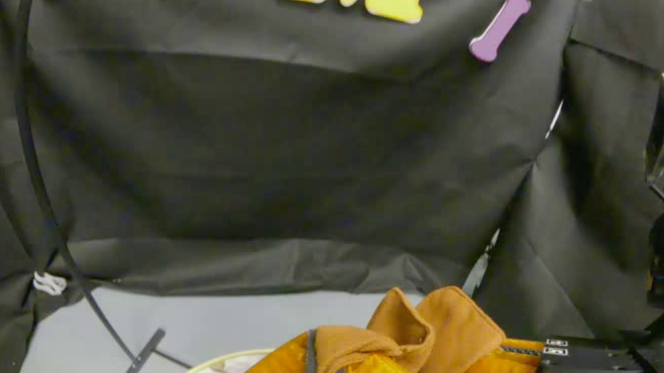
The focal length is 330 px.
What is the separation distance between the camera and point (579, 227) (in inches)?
27.88

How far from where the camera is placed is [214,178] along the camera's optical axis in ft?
2.373

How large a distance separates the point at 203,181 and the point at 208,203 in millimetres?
75

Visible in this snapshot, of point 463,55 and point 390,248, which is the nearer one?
point 463,55

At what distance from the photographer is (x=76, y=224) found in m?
0.718

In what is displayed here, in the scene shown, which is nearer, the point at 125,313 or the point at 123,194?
the point at 123,194

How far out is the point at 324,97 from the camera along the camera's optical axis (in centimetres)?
64.4

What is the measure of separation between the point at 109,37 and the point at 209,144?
349mm

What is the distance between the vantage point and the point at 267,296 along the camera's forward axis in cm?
106.2

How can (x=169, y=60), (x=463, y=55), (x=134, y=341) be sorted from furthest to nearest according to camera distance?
(x=134, y=341), (x=463, y=55), (x=169, y=60)

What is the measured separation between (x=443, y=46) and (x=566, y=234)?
0.661m

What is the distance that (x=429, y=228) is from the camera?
3.077 ft

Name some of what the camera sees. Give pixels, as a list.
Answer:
- brown garment (434,329)

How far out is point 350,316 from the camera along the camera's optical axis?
1.043 meters

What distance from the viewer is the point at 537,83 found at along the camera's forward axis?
66.9 centimetres

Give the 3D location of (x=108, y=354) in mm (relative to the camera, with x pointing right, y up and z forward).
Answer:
(-695, -583, 694)

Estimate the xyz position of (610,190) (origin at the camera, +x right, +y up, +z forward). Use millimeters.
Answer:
(707, -4, 600)

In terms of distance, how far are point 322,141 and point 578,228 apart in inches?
29.59
